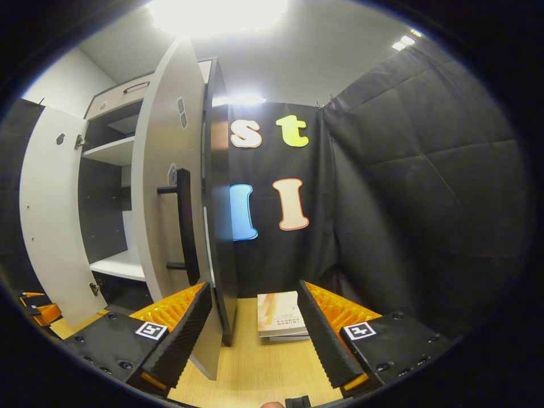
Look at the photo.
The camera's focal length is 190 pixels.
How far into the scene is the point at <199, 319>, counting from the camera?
9.5 cm
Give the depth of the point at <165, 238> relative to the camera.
18.0 cm
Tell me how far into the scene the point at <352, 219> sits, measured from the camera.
86.5 cm
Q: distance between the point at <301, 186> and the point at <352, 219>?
34.1 cm
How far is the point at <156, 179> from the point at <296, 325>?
60.3 cm
